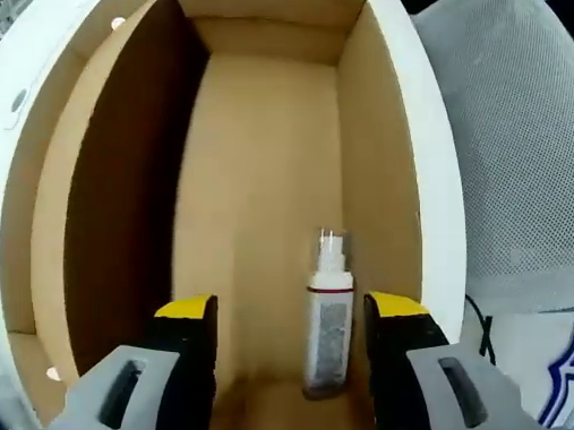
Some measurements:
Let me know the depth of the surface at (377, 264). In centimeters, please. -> 12.1cm
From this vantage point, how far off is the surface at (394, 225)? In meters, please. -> 0.108m
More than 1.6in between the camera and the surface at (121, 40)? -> Yep
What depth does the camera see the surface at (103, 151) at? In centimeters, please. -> 9.2cm
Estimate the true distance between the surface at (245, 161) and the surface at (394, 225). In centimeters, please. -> 11.5cm
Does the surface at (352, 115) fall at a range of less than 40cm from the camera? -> Yep
